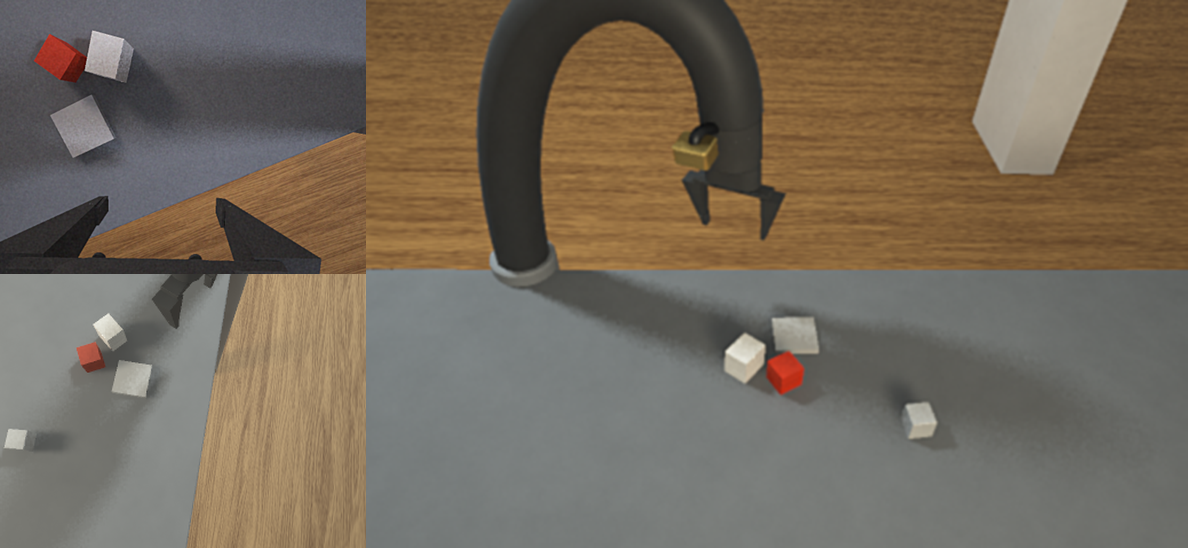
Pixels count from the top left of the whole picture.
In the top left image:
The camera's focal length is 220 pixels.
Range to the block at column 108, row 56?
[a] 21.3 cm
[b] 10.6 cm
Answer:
[a]
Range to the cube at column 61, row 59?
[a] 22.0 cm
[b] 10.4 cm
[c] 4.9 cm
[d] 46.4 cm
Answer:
[a]
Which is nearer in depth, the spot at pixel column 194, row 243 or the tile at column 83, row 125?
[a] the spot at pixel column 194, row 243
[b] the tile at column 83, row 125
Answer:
[b]
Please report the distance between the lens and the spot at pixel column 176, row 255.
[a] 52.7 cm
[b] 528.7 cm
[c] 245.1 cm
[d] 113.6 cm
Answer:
[d]
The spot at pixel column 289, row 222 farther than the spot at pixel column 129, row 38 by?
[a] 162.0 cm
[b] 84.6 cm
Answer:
[b]
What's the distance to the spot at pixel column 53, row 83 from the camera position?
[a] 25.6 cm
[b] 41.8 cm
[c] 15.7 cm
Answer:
[a]
